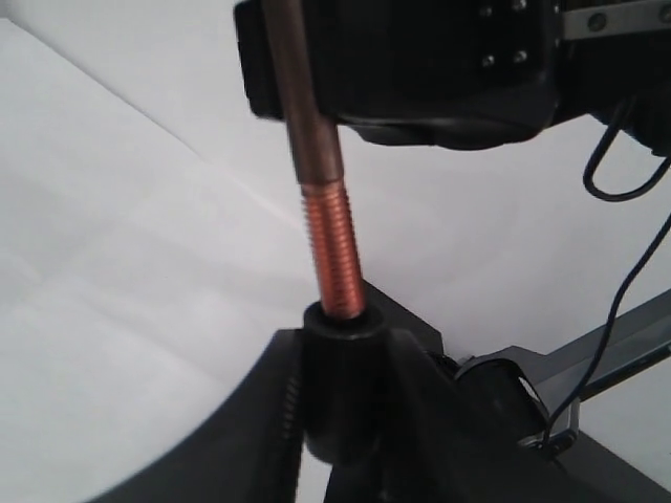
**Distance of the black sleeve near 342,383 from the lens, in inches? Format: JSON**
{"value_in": 4.0}

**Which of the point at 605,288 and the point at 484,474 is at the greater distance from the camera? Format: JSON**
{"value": "point at 605,288"}

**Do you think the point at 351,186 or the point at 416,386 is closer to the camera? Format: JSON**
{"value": "point at 416,386"}

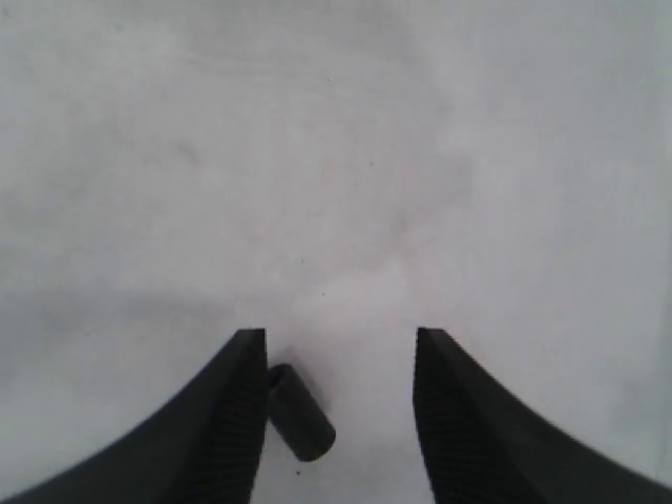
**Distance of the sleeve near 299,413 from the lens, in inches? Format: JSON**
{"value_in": 7.3}

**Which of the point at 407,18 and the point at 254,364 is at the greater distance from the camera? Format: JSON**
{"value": "point at 407,18"}

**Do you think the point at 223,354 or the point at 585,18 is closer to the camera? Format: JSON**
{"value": "point at 223,354"}

